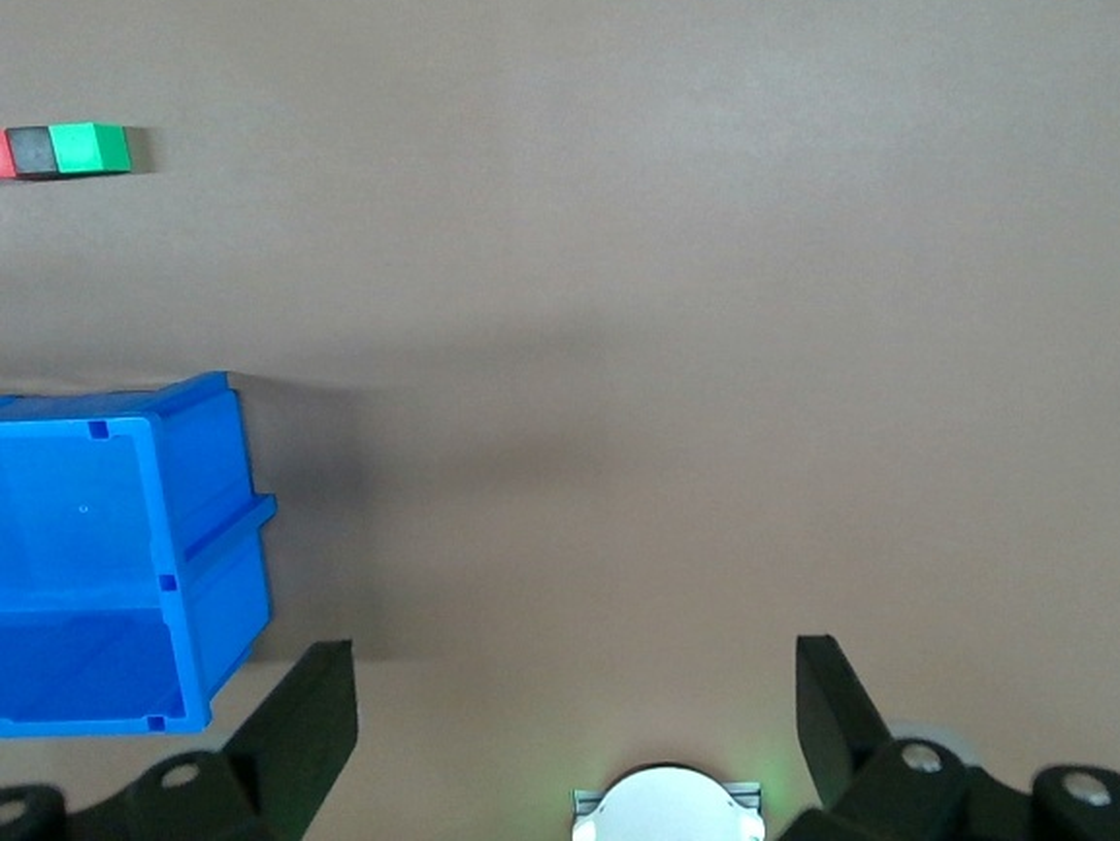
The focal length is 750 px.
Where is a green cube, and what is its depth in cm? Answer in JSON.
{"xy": [88, 146], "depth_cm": 57.0}
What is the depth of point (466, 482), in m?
0.669
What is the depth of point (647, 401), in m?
0.649
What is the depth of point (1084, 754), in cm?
71.3
